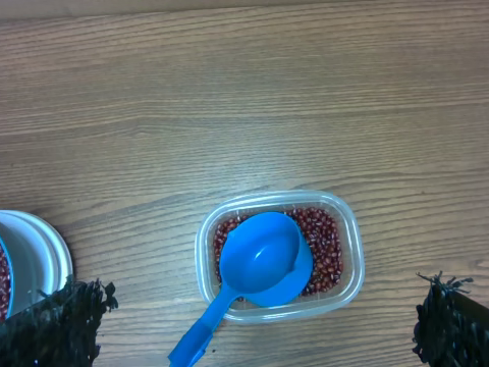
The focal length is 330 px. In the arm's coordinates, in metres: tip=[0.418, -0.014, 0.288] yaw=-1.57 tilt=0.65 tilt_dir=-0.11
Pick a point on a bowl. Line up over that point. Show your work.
Bowl: at (253, 204)
Going straight down, the gripper lands at: (248, 270)
Offset right in the picture ≈ 0.005 m
Offset up in the picture ≈ 0.062 m
Picture right, in the arm's axes = (cos(yaw), sin(yaw)) = (cos(-1.57), sin(-1.57)) = (0.001, -1.000)
Picture up, in the arm's axes = (-sin(yaw), cos(yaw)) = (1.000, 0.001)
Move = offset right · picture right + offset up · picture up = 0.005 · (0.001, -1.000) + 0.062 · (1.000, 0.001) = (0.062, -0.005) m
New position = tip + move = (0.418, -0.014) + (0.062, -0.005) = (0.480, -0.019) m
Distance to move = √(0.062² + (-0.005)²) = 0.062 m
Lined up before moving (within 0.02 m)? 0.062 ≥ 0.02, so no
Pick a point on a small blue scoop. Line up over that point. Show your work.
Small blue scoop: at (266, 259)
Going straight down, the gripper lands at: (248, 270)
Offset right in the picture ≈ 0.015 m
Offset up in the picture ≈ 0.010 m
Picture right, in the arm's axes = (cos(yaw), sin(yaw)) = (cos(-1.57), sin(-1.57)) = (0.001, -1.000)
Picture up, in the arm's axes = (-sin(yaw), cos(yaw)) = (1.000, 0.001)
Move = offset right · picture right + offset up · picture up = 0.015 · (0.001, -1.000) + 0.010 · (1.000, 0.001) = (0.010, -0.015) m
New position = tip + move = (0.418, -0.014) + (0.010, -0.015) = (0.428, -0.029) m
Distance to move = √(0.010² + (-0.015)²) = 0.018 m
Lined up before moving (within 0.02 m)? 0.018 < 0.02, so yes
